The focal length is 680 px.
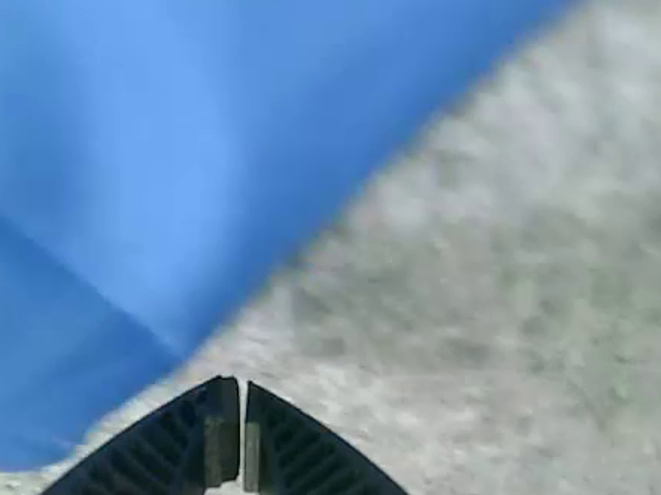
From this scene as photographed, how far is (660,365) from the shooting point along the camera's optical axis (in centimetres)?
13.2

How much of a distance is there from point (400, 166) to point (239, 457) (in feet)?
0.192

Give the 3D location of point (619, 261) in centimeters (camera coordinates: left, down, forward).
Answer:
(-4.9, 0.3, 12.1)

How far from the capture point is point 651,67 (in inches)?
4.10

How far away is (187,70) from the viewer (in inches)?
4.30

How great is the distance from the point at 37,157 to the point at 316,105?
5.0 centimetres

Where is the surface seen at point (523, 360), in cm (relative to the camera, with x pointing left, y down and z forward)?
(-3.7, 2.2, 13.3)

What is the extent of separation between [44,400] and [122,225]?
49 mm

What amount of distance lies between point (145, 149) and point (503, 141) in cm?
5.9

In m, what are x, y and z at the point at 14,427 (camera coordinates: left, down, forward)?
(0.071, 0.040, 0.148)

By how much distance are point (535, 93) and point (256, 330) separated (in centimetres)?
6.4

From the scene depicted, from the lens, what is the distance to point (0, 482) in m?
0.160

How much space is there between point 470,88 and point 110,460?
7.9 cm

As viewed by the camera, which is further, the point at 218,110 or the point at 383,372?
the point at 383,372

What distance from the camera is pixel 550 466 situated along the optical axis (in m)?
0.147

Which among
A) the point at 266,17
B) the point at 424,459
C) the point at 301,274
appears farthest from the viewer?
the point at 424,459

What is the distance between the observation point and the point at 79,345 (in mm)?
136

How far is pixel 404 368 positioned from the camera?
13.5cm

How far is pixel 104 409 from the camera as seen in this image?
0.145 m

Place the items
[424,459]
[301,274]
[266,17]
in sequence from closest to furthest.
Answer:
[266,17], [301,274], [424,459]

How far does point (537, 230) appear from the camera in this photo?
0.118m

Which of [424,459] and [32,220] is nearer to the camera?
[32,220]

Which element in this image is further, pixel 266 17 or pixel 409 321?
pixel 409 321
